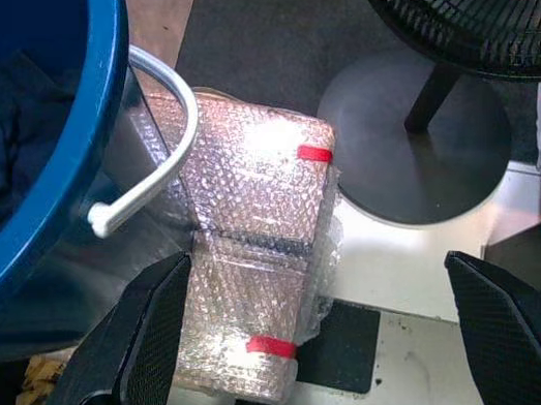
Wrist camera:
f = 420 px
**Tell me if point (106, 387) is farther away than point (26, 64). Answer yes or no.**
No

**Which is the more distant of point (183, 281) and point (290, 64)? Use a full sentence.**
Of point (183, 281) and point (290, 64), the one farther from the camera is point (290, 64).

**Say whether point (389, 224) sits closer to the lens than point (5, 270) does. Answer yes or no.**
No

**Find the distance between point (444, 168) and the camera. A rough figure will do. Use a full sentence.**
Point (444, 168) appears at a camera distance of 678 mm.

